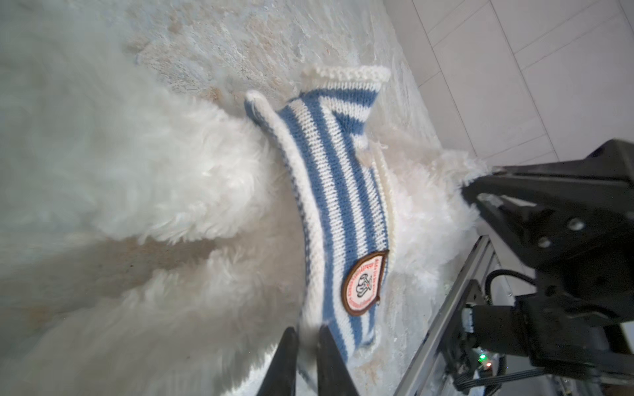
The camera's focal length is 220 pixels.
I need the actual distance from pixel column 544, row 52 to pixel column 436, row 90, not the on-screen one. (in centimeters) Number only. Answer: 19.3
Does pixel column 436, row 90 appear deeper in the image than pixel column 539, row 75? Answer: yes
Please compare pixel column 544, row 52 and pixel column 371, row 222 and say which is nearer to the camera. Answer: pixel column 371, row 222
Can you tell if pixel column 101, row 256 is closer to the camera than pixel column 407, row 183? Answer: yes
